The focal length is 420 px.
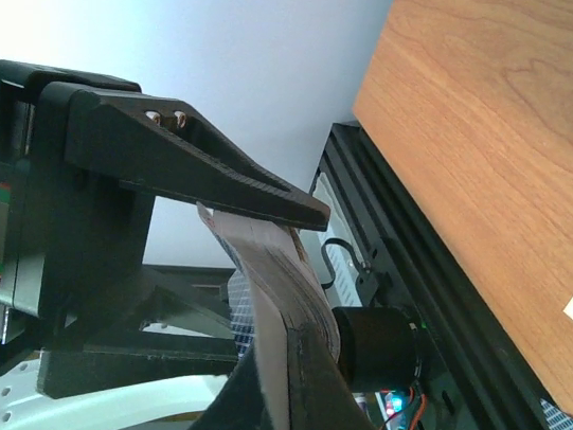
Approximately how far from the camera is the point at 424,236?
1.130 feet

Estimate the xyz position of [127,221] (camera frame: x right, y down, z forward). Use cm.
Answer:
(-6.0, 0.2, 15.6)

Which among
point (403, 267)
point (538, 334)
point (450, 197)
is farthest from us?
point (403, 267)

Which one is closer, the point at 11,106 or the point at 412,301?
the point at 11,106

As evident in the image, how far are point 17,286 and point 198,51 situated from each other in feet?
1.29

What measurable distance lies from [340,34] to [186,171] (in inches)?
16.30

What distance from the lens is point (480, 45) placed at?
0.929 feet

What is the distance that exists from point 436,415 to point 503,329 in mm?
79

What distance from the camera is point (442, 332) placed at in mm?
299

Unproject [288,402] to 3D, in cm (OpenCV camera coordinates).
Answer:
(0.0, 2.9, 6.6)

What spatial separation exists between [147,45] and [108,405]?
355 mm

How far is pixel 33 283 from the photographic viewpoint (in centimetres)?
12.2

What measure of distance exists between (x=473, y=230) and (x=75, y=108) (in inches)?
9.84

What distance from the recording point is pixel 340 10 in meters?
0.45

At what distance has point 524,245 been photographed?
23.7 centimetres

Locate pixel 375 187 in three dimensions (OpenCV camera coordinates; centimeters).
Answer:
(9.2, -2.8, 43.1)

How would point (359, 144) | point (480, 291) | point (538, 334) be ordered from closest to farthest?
point (538, 334) < point (480, 291) < point (359, 144)

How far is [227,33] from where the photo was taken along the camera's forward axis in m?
0.45

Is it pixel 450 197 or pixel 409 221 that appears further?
pixel 409 221

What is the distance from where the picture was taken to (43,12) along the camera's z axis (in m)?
0.41

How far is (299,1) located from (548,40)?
28.3 centimetres

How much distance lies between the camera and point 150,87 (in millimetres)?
475
